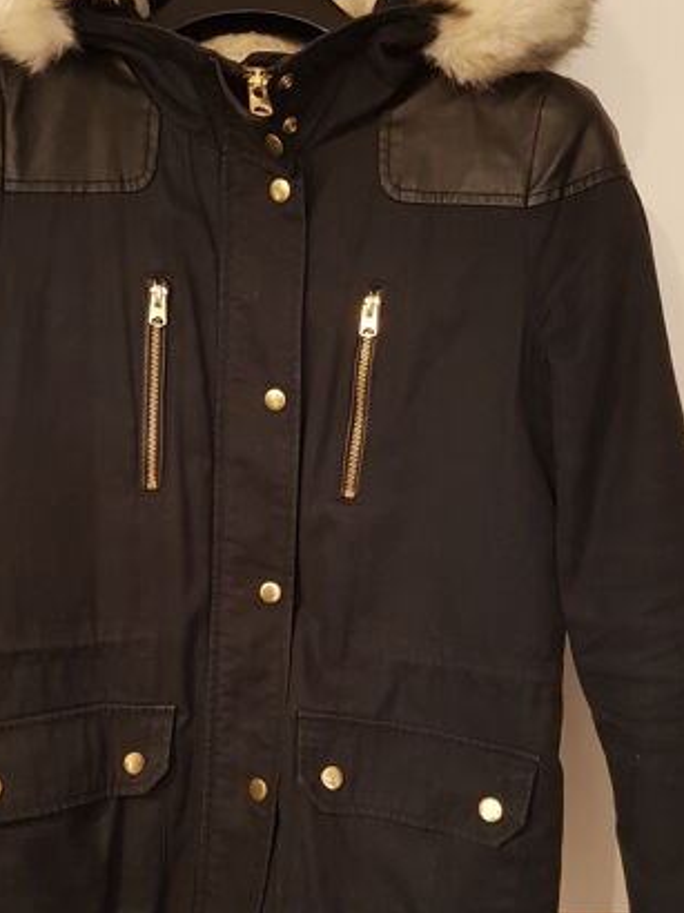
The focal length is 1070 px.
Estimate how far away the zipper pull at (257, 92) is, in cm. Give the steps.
Edges: (256, 67), (261, 118)
True size ≈ 3.3 cm
Size in pixels = √((261 − 256)² + (118 − 67)²) = 51 px
Depth = focal length × true size ÷ size in pixels = 1070 × 3.3 ÷ 51 = 69.2 cm
